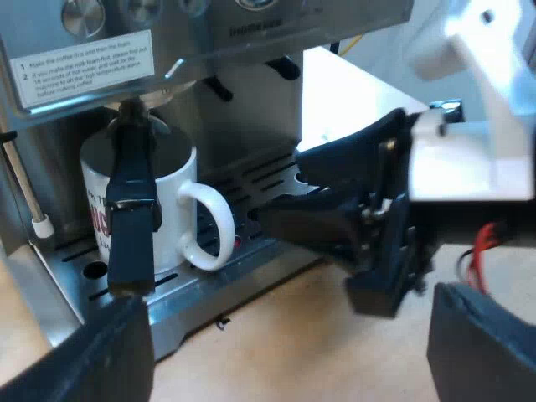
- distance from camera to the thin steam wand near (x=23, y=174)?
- The depth is 356 mm.
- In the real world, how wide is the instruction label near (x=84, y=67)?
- That'd be about 24 mm.
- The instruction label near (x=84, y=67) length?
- Roughly 69 mm.
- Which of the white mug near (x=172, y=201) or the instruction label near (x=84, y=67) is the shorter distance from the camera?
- Pretty sure it's the instruction label.
